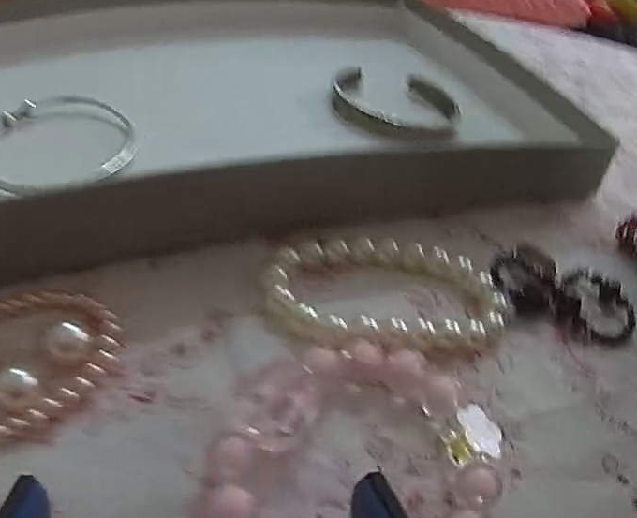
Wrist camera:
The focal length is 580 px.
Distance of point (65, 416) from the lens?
Roughly 139 millimeters.
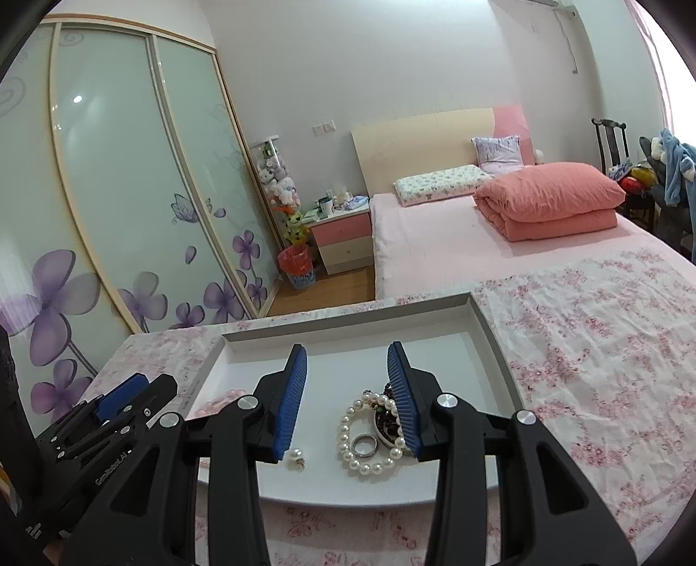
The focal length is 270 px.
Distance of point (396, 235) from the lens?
Roughly 1364 millimeters.
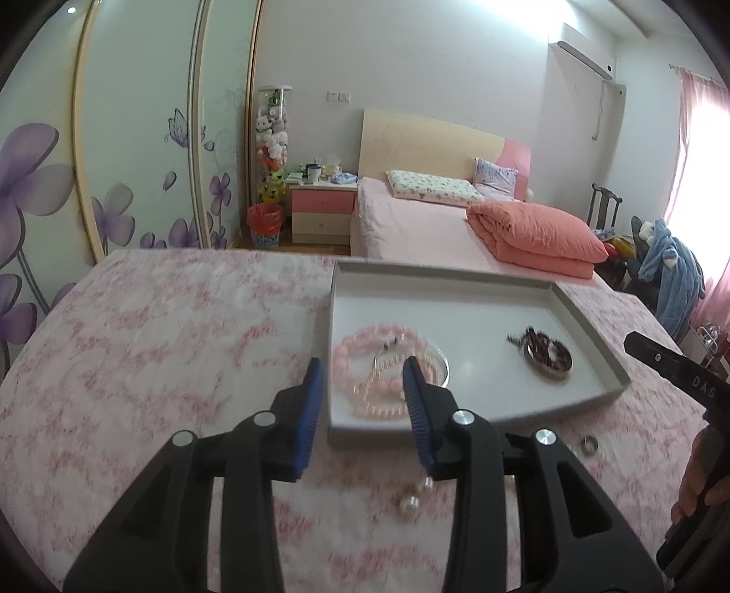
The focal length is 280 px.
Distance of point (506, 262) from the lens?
Roughly 1207 millimeters.
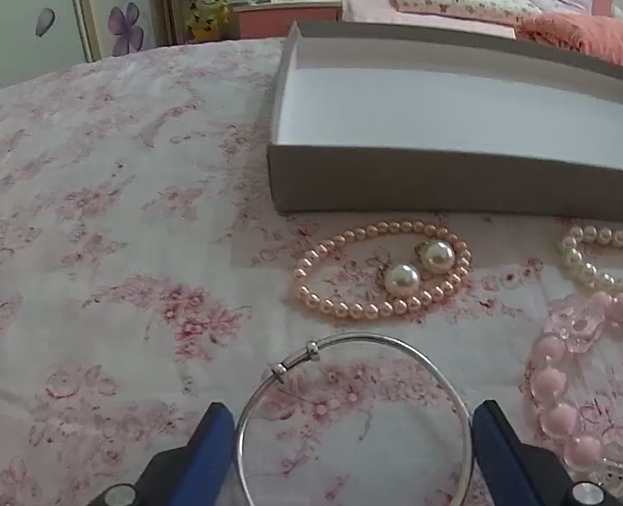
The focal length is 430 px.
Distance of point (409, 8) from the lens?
Roughly 1577 millimeters.
